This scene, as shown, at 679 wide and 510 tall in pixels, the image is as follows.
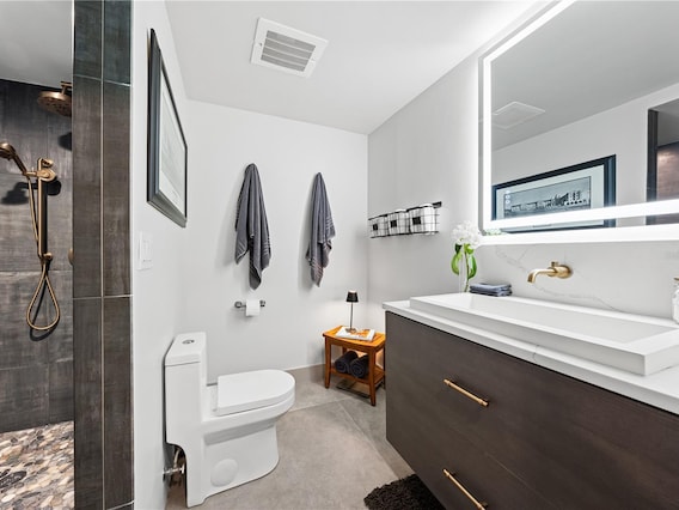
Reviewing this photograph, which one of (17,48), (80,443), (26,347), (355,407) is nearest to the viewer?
(80,443)

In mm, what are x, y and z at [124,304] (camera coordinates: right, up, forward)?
(-623, -144, 737)

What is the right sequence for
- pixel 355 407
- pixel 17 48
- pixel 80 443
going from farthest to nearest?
pixel 355 407 → pixel 17 48 → pixel 80 443

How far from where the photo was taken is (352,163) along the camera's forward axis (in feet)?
8.78

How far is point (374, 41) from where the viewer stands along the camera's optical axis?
1.55 meters

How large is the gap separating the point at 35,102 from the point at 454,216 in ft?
8.24

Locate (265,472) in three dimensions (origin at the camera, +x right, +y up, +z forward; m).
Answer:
(-0.40, -1.15, 1.39)

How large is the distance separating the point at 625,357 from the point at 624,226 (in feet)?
2.46

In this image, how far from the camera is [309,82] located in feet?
6.18

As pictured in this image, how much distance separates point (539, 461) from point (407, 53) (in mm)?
1981

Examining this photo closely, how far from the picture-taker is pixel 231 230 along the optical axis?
221cm

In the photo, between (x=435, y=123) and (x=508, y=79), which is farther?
(x=435, y=123)

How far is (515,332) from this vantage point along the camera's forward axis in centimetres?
83

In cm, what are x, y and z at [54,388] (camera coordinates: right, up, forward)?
(-162, -76, 142)

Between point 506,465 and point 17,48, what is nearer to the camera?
point 506,465

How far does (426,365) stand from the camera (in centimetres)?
113

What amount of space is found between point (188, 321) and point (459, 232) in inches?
80.8

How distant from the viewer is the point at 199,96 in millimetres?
2012

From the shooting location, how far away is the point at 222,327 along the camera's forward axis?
217cm

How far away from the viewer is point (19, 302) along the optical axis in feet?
4.47

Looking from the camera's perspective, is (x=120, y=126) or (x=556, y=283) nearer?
(x=120, y=126)

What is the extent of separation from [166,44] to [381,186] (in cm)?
180

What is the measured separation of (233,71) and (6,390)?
7.48 ft
